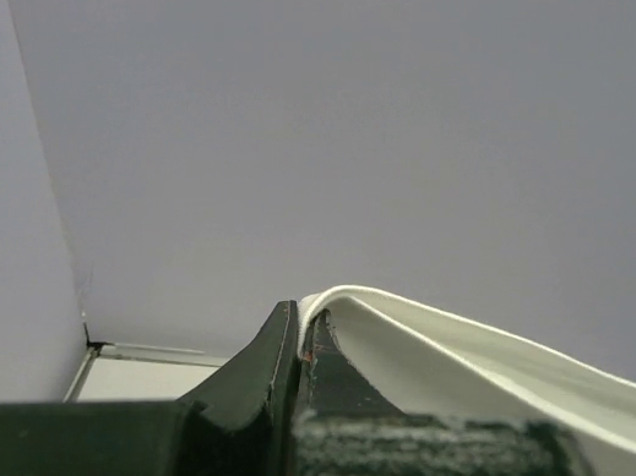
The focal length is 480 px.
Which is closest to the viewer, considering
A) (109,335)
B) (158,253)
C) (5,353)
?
(5,353)

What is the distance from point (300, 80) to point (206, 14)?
0.13m

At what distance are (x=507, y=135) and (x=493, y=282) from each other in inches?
10.30

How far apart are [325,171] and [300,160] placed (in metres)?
0.04

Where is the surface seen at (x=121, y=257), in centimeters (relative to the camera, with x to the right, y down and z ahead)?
(-30.9, 3.1, 75.9)

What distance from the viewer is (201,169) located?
670 mm

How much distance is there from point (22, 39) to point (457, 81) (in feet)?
1.70

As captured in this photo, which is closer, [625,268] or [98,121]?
[98,121]

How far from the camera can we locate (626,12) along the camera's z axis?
1.815ft

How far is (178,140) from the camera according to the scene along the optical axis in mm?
643

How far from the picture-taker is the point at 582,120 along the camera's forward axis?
0.63m

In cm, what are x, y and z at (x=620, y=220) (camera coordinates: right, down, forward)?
(46.0, -2.6, 72.5)

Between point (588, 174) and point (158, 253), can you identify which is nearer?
point (588, 174)

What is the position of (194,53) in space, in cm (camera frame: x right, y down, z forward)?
(-14.6, -21.8, 57.9)

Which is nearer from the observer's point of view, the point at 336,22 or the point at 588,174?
the point at 336,22

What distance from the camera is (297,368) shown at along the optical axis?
0.10 m

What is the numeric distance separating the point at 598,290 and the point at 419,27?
54.8cm

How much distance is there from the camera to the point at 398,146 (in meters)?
0.65

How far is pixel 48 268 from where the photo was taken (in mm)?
703

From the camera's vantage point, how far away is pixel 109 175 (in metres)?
0.67

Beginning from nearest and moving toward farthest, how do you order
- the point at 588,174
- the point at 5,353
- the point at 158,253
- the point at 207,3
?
the point at 207,3 < the point at 5,353 < the point at 588,174 < the point at 158,253

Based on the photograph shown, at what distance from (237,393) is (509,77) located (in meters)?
0.62

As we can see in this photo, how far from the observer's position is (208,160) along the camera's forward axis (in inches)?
26.07
